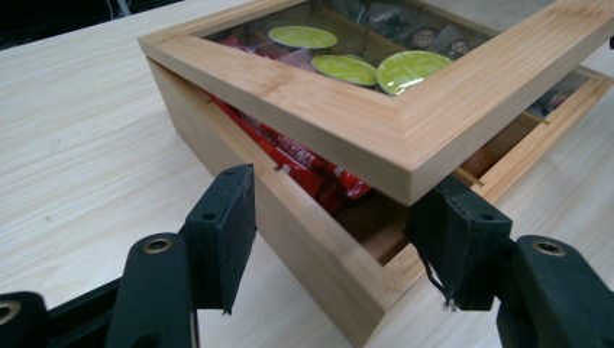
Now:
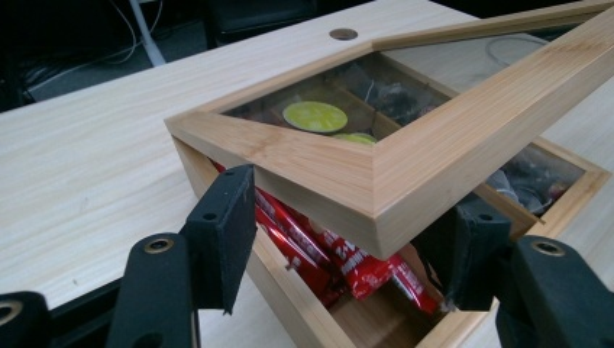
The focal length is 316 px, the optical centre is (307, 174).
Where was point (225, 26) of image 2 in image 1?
out of view
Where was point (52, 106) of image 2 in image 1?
[17, 53]
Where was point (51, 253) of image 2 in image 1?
[21, 191]
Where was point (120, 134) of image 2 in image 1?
[95, 78]
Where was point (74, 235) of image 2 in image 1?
[46, 174]
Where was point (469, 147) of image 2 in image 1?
moved
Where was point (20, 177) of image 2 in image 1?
out of view
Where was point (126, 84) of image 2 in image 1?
[100, 32]
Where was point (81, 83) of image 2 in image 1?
hidden
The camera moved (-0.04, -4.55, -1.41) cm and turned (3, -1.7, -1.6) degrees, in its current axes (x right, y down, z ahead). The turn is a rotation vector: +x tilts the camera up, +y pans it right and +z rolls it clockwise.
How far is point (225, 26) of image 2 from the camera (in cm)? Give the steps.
Same point in image 1: out of view, so can't triangulate
Depth by eye ≈ 111.0 cm
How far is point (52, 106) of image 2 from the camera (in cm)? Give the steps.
Same point in image 1: (17, 53)
Lens distortion: small
Without the rotation = (17, 53) rotated by (-3, 1.7, 1.6) degrees = (42, 67)
Disparity in y = 67 - 106 = -39 px
Pixels from centre = 67 - 174 = -107 px
Depth = (focal length · move down - pixels from centre · move ahead) / disparity = (316 · (-4.55) - (-107) · (-1.41)) / (-39) = (-1437.8 - 150.87) / (-39) = -1588.67 / (-39) = 40.7 cm
